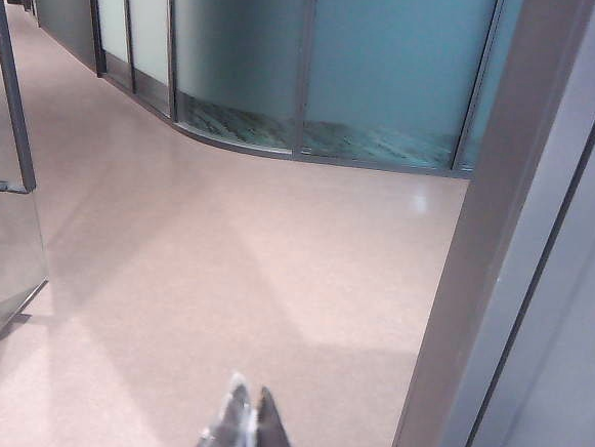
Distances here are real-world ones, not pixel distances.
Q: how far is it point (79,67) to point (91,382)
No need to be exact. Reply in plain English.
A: A straight line from point (79,67) to point (91,382) would be 3.6 metres long.
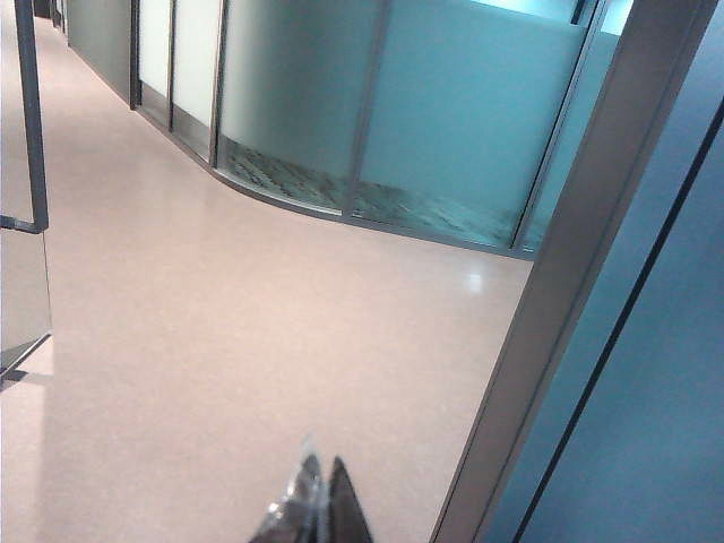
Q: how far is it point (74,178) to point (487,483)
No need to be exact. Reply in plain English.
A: A straight line from point (74,178) to point (487,483) would be 2.7 metres long.
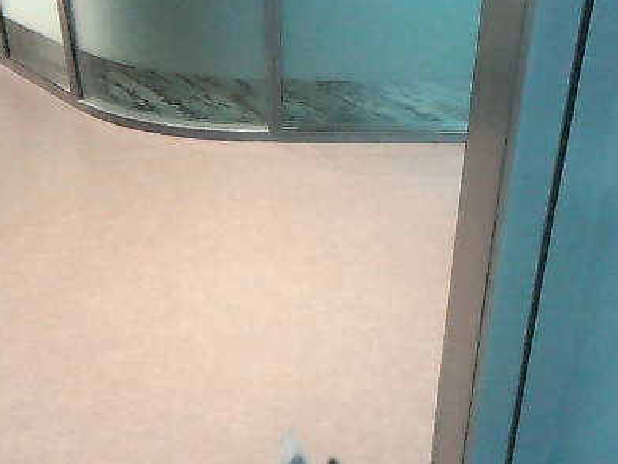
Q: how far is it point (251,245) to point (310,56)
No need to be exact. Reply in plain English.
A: A straight line from point (251,245) to point (310,56) would be 1.0 metres long.
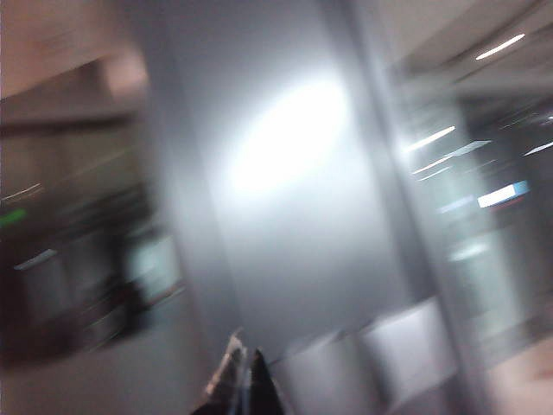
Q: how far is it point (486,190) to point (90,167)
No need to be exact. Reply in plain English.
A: A straight line from point (486,190) to point (90,167) would be 2.7 metres long.
